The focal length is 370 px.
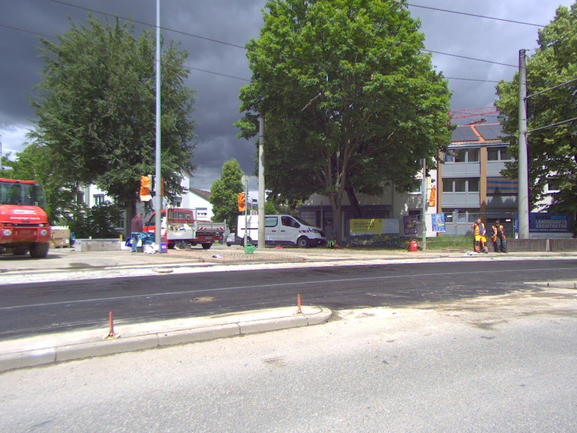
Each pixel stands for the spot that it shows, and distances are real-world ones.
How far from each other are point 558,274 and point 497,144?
85.8 ft

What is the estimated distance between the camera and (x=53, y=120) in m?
30.7

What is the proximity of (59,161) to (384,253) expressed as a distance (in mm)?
31742

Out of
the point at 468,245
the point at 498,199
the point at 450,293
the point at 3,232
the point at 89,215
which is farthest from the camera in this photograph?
the point at 89,215

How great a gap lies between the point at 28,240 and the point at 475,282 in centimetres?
1419

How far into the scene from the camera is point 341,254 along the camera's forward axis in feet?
47.7

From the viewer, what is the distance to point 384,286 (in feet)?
26.8

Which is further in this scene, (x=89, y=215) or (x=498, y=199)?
(x=89, y=215)

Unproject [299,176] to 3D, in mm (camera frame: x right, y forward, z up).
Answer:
(613, 20310, 2113)

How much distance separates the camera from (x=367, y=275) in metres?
9.47

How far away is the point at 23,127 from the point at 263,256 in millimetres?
32869

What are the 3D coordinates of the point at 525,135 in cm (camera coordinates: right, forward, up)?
(1388, 2153, 453)

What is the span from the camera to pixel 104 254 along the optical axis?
1369 cm

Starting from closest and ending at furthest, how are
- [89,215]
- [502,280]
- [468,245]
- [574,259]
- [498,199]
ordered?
[502,280], [574,259], [468,245], [498,199], [89,215]

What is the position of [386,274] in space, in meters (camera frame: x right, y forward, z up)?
(2.63, 9.84, -1.49)

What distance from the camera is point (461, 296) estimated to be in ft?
23.5

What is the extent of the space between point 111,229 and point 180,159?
1037cm

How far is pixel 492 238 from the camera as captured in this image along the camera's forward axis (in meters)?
17.6

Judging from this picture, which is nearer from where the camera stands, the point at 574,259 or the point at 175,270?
the point at 175,270

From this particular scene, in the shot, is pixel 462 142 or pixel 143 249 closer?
pixel 143 249

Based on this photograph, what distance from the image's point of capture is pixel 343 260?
13011mm

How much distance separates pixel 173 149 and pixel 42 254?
82.3 feet

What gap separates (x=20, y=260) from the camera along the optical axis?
37.9 feet
